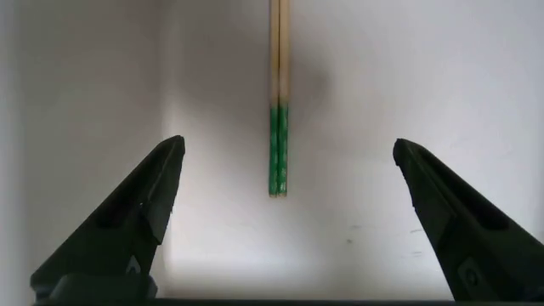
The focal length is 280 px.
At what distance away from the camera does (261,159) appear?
223mm

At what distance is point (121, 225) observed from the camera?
7.5cm

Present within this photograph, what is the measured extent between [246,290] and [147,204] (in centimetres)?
18.0

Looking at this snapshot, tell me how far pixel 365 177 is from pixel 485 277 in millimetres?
155

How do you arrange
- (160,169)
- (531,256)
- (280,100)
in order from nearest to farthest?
(531,256)
(160,169)
(280,100)

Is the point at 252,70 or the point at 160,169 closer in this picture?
the point at 160,169

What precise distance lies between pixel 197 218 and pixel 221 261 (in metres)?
0.042

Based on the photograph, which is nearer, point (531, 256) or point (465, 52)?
point (531, 256)

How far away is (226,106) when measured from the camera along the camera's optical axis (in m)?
0.220

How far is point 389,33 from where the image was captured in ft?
0.724

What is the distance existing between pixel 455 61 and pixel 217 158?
0.206 meters

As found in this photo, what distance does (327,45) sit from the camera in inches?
8.68

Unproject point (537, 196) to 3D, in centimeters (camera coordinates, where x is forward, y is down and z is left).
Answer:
(22.4, 3.7, -21.8)

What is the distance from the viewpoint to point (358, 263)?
8.99 inches

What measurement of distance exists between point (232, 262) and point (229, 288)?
0.92 inches

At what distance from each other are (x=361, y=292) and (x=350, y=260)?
1.16 inches

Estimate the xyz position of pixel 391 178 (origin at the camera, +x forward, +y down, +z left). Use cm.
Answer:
(22.4, 2.2, -9.8)

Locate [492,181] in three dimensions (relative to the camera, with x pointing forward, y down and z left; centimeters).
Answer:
(22.3, 2.4, -18.1)

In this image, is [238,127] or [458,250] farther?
[238,127]

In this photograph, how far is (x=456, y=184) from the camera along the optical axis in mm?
90

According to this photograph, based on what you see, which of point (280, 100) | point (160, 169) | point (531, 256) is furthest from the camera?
point (280, 100)

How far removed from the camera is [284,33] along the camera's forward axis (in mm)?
216

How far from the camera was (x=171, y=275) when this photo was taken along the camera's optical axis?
9.11 inches
